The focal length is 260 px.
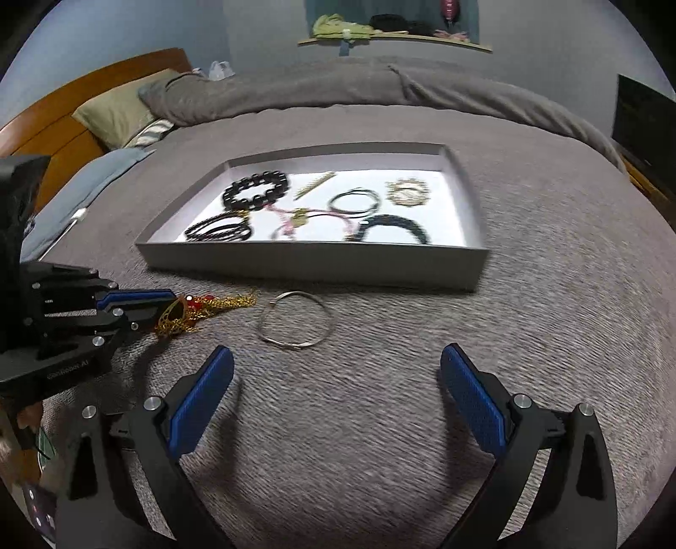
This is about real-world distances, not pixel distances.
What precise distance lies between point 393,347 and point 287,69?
1.342 meters

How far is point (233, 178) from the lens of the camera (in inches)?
13.08

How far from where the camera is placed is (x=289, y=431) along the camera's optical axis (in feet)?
0.359

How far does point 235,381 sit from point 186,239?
0.186 metres

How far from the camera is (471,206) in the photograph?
0.580ft

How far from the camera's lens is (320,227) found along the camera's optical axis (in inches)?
8.69

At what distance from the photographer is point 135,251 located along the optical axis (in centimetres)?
24.5

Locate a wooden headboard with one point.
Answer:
(55, 126)

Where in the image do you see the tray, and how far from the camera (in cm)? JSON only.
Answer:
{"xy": [312, 262], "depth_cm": 15.9}

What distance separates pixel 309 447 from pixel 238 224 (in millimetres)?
209

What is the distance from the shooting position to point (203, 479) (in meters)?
0.090

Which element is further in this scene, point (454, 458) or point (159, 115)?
point (159, 115)

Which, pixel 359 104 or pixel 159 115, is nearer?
pixel 359 104

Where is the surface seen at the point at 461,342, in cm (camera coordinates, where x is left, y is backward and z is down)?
(-6.9, -12.8, 3.6)

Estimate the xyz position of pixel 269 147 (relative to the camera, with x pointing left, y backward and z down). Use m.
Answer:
(0.120, -0.422, -0.238)

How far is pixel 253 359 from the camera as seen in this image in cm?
13.8

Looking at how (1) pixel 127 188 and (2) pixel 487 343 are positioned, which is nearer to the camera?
(2) pixel 487 343

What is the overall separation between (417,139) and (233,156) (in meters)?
0.328

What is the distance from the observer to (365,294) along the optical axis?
16.4cm
